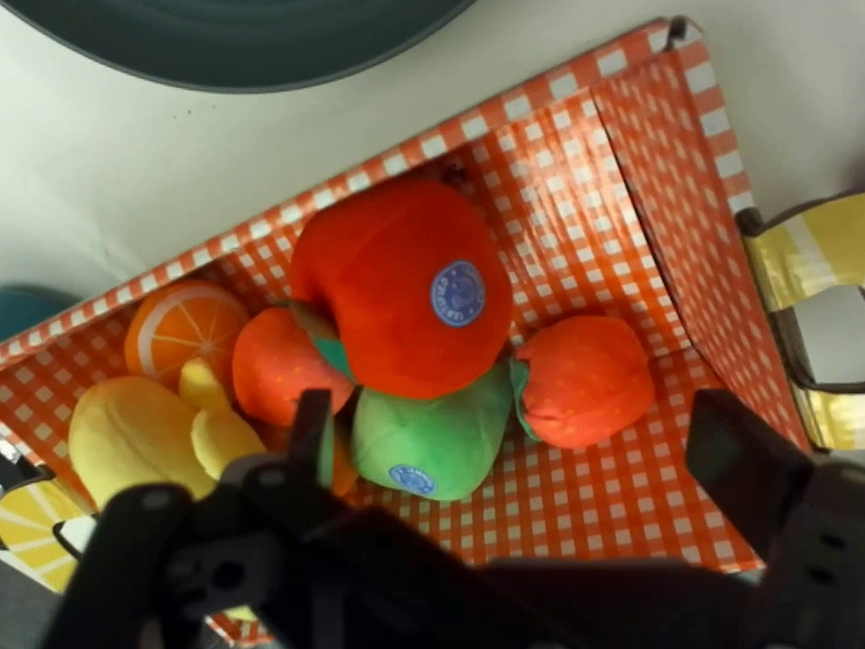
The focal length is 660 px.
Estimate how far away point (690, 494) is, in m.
0.24
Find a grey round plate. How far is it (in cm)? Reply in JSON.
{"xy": [227, 46], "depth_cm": 23.4}
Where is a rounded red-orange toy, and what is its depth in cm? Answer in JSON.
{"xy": [579, 366], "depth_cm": 24.9}
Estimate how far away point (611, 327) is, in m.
0.26
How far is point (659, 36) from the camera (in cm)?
13.5
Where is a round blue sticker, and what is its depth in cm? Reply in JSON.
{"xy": [459, 289], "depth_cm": 21.1}
